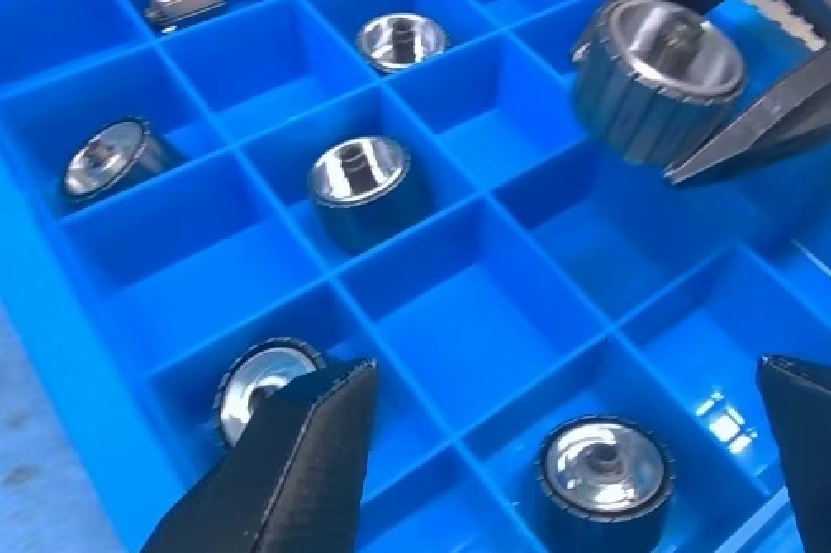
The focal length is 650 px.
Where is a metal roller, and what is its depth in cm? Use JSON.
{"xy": [658, 80], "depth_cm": 13.2}
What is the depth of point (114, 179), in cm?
18.9
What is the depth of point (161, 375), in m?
0.156
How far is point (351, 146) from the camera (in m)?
0.203
